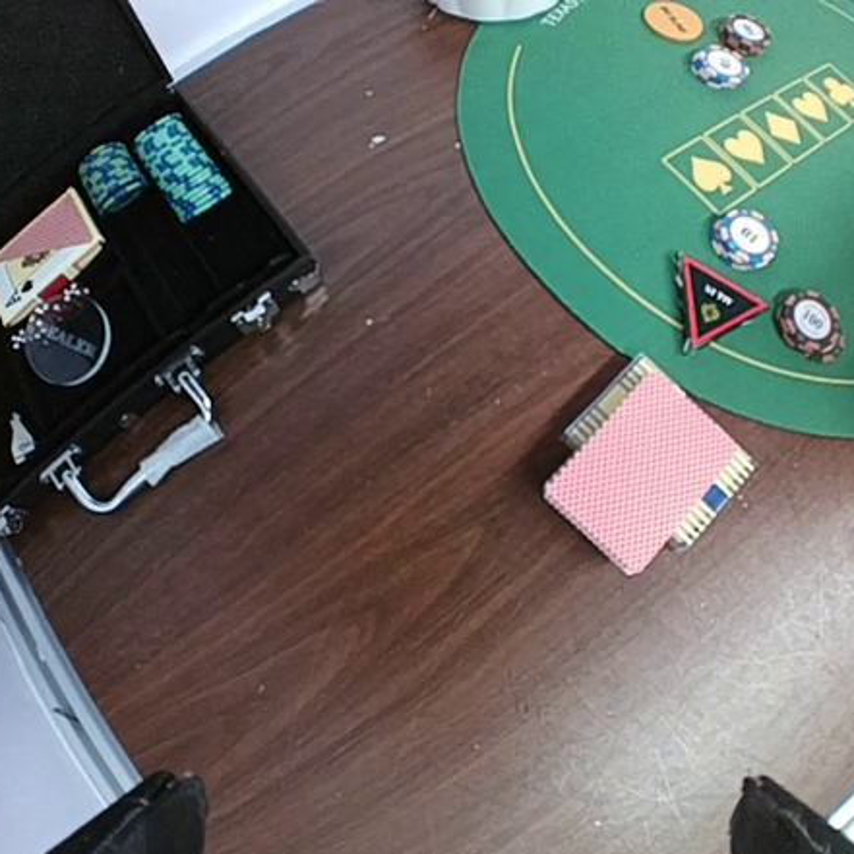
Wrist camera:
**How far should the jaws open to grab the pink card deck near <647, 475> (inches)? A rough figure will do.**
4 in

